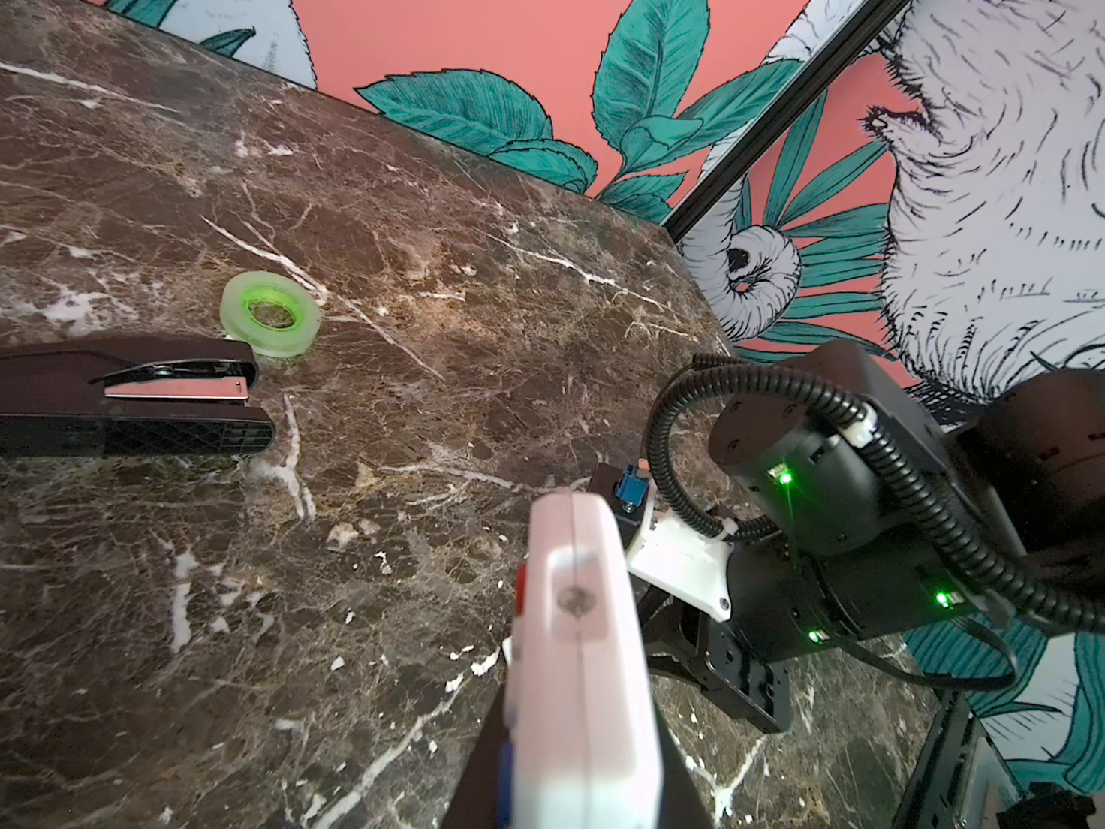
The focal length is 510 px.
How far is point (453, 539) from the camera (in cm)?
30.9
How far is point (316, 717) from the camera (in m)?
0.224
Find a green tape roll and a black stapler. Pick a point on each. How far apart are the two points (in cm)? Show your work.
Green tape roll: pixel (257, 287), depth ≈ 29.8 cm
Black stapler: pixel (112, 393), depth ≈ 21.9 cm
Gap in the image plane ≈ 6.3 cm
Depth gap = 29.8 - 21.9 = 7.9 cm
Total distance = √(gap in the image plane² + depth gap²) = √(6.3² + 7.9²) = 10.1 cm
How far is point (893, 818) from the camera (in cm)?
43.7
